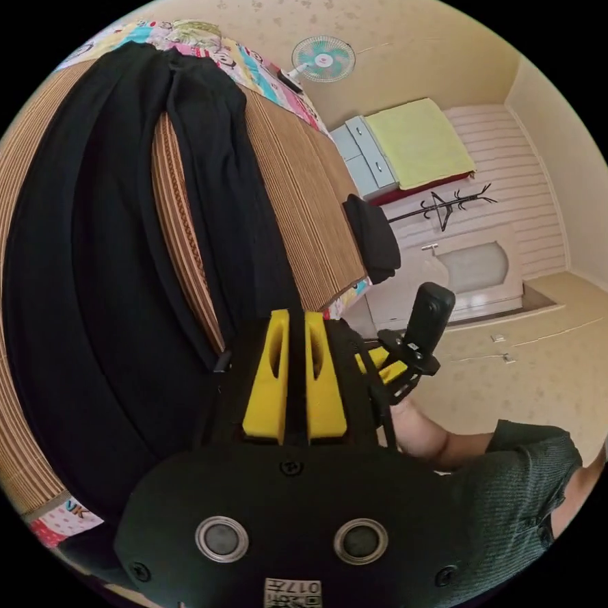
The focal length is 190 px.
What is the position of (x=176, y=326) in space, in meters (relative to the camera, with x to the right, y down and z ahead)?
(-0.145, 0.024, 0.189)

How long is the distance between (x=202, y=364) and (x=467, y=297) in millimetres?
2732

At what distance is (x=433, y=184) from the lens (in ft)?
5.156

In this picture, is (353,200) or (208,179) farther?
(353,200)

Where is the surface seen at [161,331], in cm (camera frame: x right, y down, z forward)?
(-15.5, 2.8, 17.4)

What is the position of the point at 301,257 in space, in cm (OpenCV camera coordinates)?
(-0.6, -10.6, 43.3)

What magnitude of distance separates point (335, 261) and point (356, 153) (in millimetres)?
1839

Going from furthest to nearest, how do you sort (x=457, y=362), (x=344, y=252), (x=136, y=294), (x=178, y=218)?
1. (x=457, y=362)
2. (x=344, y=252)
3. (x=178, y=218)
4. (x=136, y=294)

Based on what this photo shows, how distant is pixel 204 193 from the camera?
247mm

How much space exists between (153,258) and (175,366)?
127mm

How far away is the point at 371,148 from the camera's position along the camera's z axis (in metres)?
1.529

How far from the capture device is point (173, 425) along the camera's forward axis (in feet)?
0.522

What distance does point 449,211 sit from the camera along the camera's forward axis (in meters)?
1.641

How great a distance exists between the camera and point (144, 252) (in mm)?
169

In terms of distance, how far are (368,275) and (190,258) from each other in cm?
70.6

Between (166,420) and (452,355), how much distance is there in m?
1.471

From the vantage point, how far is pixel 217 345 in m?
0.227

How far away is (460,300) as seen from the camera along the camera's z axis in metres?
1.944

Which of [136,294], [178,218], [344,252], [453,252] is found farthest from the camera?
[453,252]

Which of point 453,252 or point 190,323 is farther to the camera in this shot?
point 453,252

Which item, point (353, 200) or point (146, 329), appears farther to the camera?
point (353, 200)

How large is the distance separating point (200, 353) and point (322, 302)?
0.311 m

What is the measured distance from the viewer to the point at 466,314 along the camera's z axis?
6.349 ft
